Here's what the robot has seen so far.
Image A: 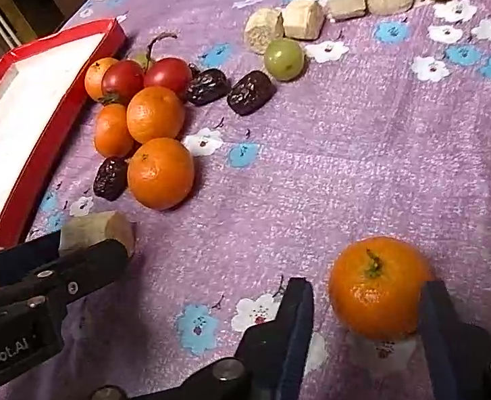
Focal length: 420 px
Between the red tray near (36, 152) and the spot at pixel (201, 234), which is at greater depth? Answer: the red tray near (36, 152)
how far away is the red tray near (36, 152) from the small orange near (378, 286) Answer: 0.256 metres
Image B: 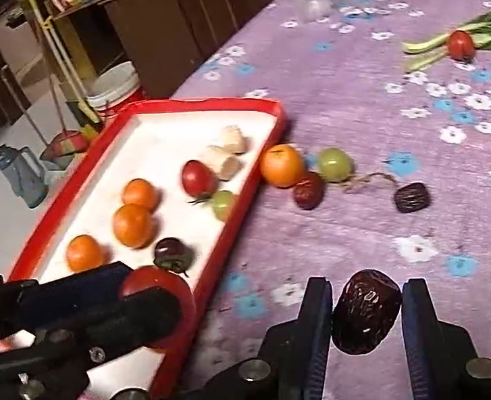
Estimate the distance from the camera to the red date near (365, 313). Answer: 0.113 metres
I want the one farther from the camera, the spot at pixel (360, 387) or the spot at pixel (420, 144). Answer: the spot at pixel (420, 144)
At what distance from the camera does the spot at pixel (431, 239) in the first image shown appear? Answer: 0.149 metres
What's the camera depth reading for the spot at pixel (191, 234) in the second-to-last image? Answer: 0.203 metres
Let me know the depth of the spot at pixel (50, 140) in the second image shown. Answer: 2.593 metres
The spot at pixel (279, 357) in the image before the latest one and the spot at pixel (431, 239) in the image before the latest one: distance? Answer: 0.091 metres
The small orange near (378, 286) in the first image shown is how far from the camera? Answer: 0.122 metres
